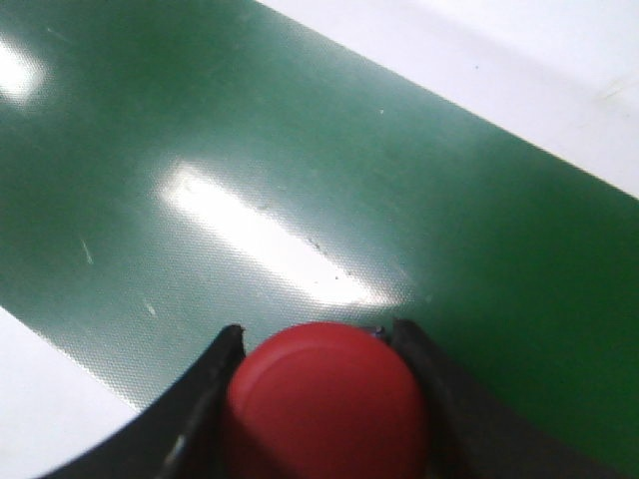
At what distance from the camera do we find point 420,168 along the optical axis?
0.17 m

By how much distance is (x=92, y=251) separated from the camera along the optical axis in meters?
0.18

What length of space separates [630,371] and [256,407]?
0.13 m

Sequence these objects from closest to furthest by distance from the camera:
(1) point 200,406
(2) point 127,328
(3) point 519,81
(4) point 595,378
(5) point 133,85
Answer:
(1) point 200,406, (4) point 595,378, (2) point 127,328, (5) point 133,85, (3) point 519,81

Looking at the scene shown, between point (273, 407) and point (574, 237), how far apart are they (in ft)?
0.40

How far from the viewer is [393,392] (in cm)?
8.6

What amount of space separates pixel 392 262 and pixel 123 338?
0.320 feet

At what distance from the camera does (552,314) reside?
0.16 metres

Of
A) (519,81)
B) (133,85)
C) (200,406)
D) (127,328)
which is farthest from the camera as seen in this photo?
(519,81)

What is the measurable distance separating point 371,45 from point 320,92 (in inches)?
3.85

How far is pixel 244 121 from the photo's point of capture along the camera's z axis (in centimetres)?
18.3

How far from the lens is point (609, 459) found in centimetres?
14.8

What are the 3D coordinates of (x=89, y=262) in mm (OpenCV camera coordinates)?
(-83, 13, 181)

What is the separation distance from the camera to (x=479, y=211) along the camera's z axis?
0.544 feet

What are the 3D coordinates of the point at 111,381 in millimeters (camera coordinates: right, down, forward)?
(-71, 53, 171)

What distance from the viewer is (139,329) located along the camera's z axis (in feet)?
0.57

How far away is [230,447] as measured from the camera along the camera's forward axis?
84mm

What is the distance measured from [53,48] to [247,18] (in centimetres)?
8.2

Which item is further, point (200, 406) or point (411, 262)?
point (411, 262)

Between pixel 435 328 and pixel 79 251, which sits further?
pixel 79 251

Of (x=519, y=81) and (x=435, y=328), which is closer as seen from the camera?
(x=435, y=328)

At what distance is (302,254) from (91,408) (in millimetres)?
150

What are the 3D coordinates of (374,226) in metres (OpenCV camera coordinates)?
(0.020, -0.001, 0.169)
